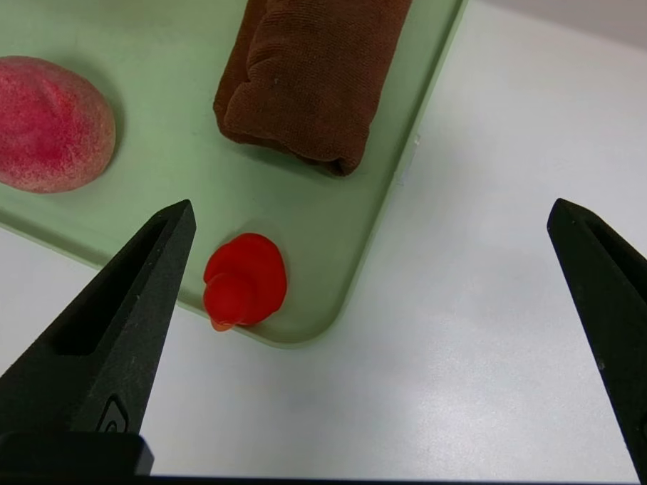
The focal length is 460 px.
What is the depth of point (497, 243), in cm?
25.8
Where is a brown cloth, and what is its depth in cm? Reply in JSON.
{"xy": [321, 25], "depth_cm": 21.0}
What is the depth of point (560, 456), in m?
0.247
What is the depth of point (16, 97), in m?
0.217
